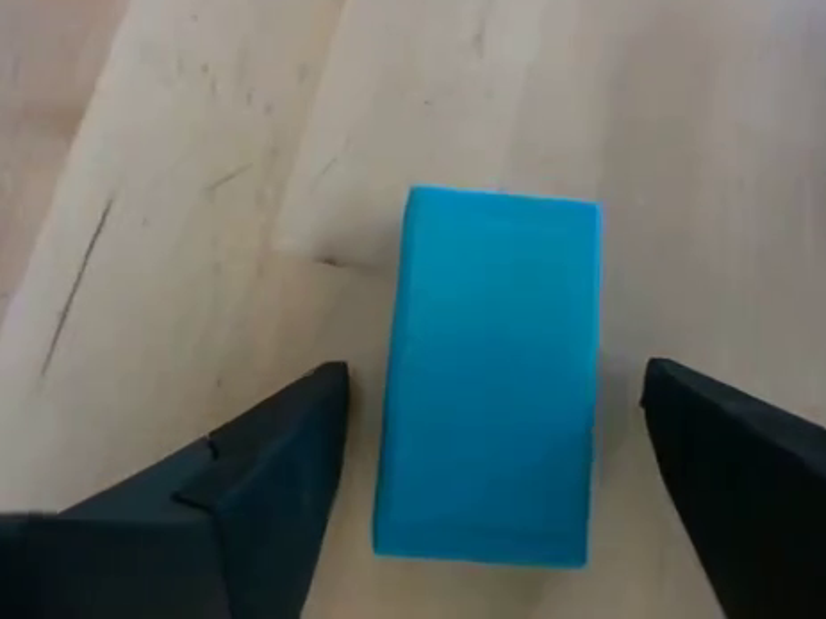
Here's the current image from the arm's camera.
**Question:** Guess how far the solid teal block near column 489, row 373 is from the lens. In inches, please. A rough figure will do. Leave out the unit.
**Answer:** 4

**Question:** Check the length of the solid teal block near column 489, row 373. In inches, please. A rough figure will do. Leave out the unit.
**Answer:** 2

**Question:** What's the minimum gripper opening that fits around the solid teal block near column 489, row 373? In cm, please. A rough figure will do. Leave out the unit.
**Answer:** 3

